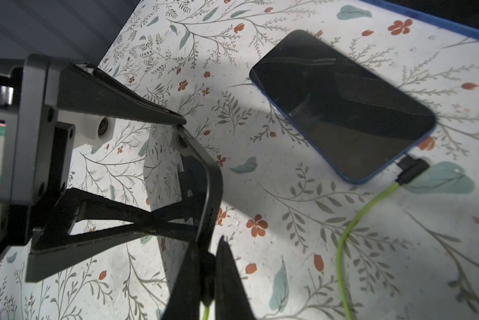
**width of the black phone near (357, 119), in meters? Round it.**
Around 0.07 m.

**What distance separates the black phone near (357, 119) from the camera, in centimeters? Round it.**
Around 18 cm.

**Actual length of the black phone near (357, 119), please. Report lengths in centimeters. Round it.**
Around 15 cm.

